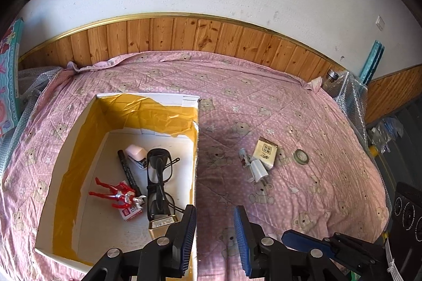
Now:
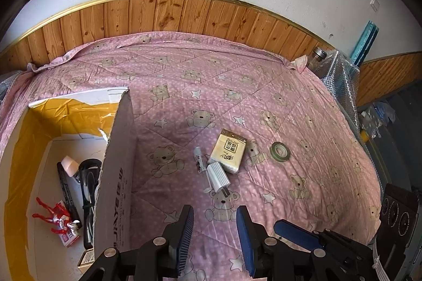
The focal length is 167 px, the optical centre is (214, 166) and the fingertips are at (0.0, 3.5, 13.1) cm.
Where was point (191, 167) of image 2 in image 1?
[238, 163]
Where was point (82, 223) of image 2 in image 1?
[146, 200]
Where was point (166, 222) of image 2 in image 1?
[220, 202]
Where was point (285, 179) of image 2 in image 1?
[306, 177]
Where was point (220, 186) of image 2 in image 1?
[261, 176]
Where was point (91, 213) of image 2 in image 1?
[159, 191]
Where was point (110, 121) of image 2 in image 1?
[176, 122]
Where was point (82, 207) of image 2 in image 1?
[146, 186]
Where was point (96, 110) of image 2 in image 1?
[167, 110]
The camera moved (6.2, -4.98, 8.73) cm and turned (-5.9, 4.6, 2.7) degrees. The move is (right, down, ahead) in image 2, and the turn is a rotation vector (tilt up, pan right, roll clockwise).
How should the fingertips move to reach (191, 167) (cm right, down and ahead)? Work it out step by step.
Match in image 1: (238, 163)
Lens distortion: small
With the camera's turn undone = (238, 163) rotated by (5.9, -4.6, -2.7) degrees = (224, 145)
Shift in x = 224 - 191 = 33 px
Pixels from centre = 224 - 214 = 10 px
Depth = (focal length * move right - pixels from centre * move ahead) / shift = (167 * 6.2 - 10 * 8.73) / 33 = (1035.4 - 87.3) / 33 = 948.1 / 33 = 28.7 cm
Right of the camera = (x - centre x) * depth / focal length = (191 - 214) * 28.7 / 167 = -4.0 cm
Down from the camera = (y - centre y) * depth / focal length = (167 - 166) * 28.7 / 167 = 0.2 cm
Offset = (right, down, depth) - fingertips = (-4.0, 0.2, 28.7) - (0.0, 3.5, 13.1) = (-4.0, -3.3, 15.6) cm
Would closing now pinch that exact spot? no
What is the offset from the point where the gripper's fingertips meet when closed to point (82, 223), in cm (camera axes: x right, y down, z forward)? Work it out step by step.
Match in image 1: (146, 200)
Lens distortion: too large to triangulate
Depth: about 19.4 cm
Right of the camera: about -21.2 cm
Down from the camera: about 9.1 cm
Offset = (right, down, depth) - fingertips = (-21.2, 9.1, 19.4) - (0.0, 3.5, 13.1) = (-21.2, 5.6, 6.3) cm
Would closing now pinch that exact spot? no
